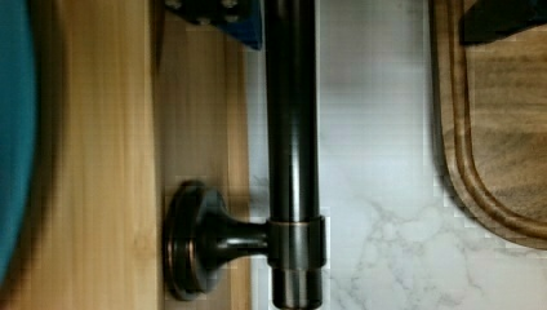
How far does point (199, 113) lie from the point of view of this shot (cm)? ~18.7 cm.
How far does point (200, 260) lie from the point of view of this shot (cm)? ~15.5 cm.
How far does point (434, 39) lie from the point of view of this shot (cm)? ~22.6 cm.
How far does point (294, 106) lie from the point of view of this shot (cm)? ~16.0 cm.
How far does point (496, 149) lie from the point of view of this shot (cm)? ~21.7 cm.
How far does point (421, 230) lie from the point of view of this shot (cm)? ~23.9 cm.
